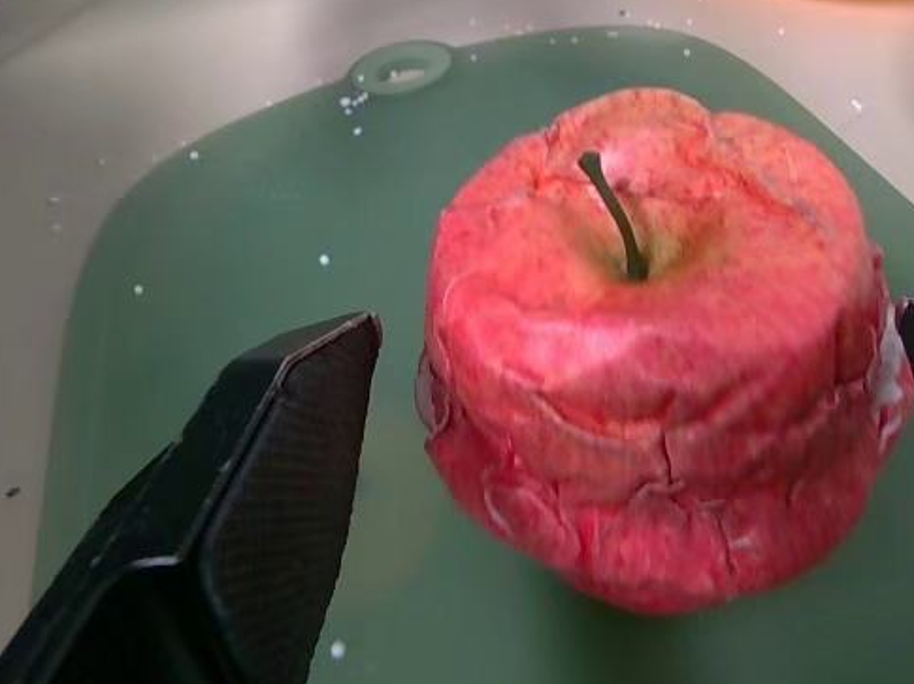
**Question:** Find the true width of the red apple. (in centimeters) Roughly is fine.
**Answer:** 7

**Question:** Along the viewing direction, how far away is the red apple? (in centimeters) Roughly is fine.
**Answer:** 9

